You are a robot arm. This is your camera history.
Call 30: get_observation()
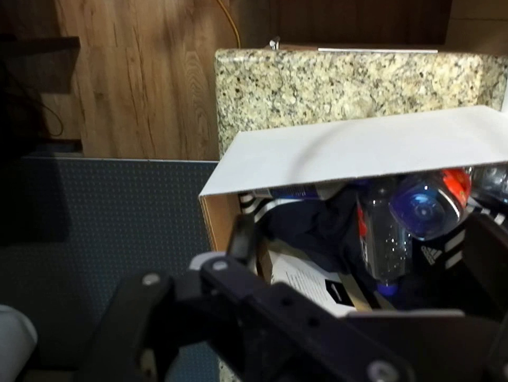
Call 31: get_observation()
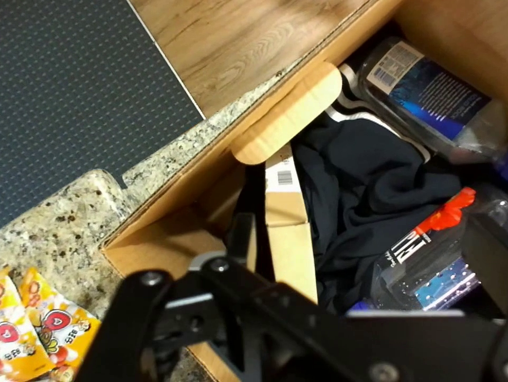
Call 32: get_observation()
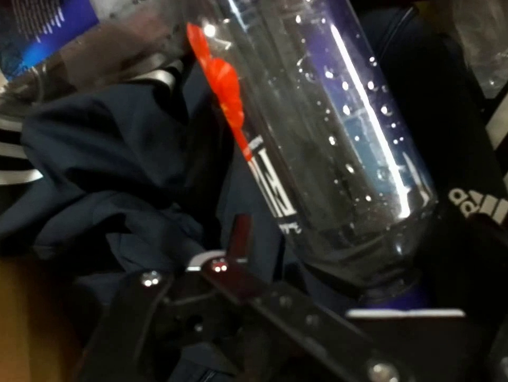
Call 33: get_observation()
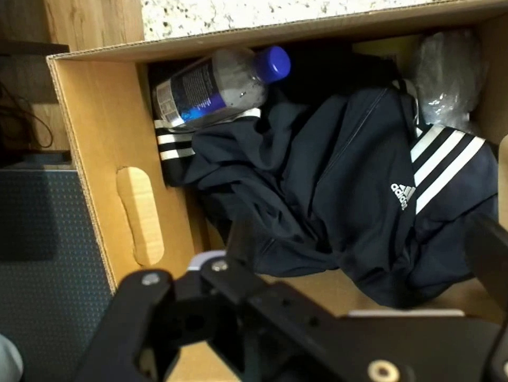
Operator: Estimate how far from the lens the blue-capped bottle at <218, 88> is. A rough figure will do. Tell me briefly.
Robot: Close to 385mm.
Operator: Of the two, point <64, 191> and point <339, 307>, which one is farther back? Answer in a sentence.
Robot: It would be point <64, 191>.
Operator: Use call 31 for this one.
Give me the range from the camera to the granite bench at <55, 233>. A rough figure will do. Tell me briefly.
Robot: Close to 429mm.
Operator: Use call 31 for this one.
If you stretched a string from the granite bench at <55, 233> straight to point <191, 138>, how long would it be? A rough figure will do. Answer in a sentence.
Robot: That's roughly 194mm.
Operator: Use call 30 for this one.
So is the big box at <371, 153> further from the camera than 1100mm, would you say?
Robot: No.
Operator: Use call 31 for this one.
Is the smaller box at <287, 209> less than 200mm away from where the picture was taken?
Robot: No.
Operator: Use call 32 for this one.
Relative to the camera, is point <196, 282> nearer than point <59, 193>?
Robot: Yes.
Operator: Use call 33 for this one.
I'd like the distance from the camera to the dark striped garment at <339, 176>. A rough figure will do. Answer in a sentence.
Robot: The depth is 411mm.
